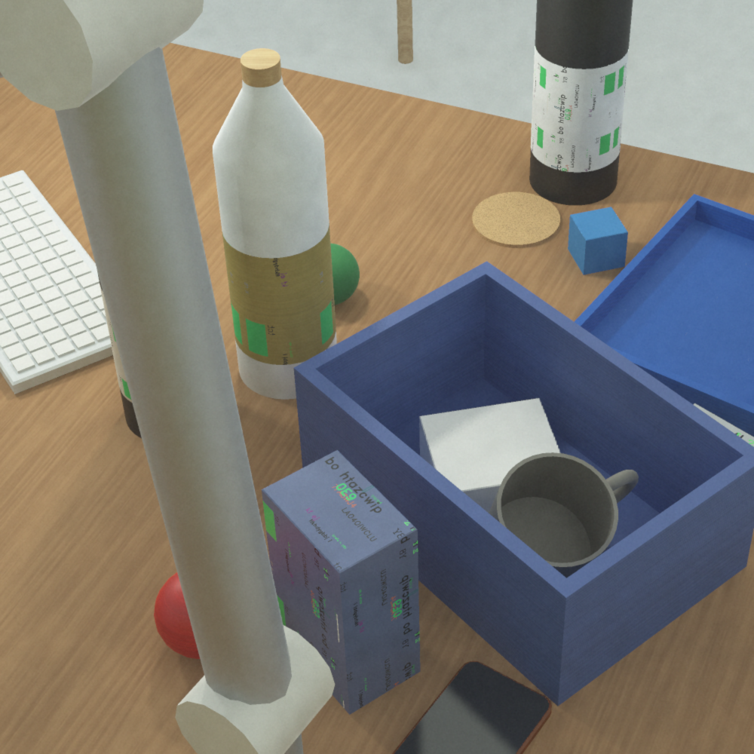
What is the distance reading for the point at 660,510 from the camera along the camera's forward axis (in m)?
1.254

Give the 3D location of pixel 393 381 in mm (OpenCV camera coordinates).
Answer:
(13, 4, 1295)

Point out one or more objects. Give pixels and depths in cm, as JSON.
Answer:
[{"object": "mug", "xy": [562, 507], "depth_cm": 120.8}, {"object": "box", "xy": [346, 576], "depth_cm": 102.9}]

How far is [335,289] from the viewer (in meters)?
1.427

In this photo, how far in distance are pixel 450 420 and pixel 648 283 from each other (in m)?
0.298

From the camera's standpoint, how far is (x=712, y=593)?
47.18 inches

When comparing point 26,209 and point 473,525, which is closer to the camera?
point 473,525

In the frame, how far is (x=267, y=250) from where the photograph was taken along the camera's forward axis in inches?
49.68

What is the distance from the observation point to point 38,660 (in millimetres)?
1171

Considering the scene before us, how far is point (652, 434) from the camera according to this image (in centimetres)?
121.5

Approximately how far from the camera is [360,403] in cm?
128.1

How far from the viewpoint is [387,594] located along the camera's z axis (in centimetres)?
107.0

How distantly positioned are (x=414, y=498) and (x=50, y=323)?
443 mm

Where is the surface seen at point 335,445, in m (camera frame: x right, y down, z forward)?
(-0.032, 0.053, 1.225)

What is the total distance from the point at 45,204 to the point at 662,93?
1567 millimetres

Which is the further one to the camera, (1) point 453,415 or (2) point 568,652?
(1) point 453,415

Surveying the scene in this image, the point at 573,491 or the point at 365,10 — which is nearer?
the point at 573,491

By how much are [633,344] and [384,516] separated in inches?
16.93
